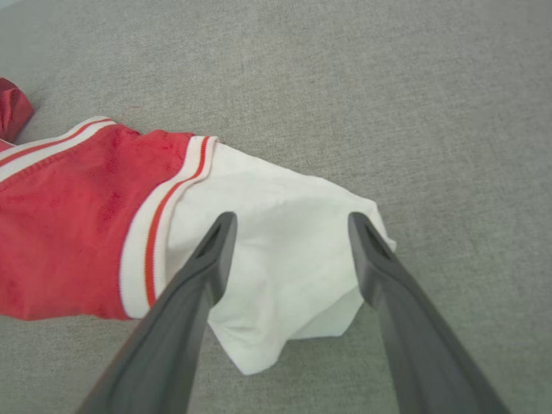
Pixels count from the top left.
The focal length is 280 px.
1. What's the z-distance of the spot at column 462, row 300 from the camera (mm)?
132 mm.
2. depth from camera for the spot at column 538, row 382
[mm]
114 mm.
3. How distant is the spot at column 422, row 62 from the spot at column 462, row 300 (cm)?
14.2 cm.
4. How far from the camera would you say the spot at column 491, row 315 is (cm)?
12.6 cm.
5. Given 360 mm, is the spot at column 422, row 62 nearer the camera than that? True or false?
True.
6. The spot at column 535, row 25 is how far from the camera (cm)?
16.2 cm.
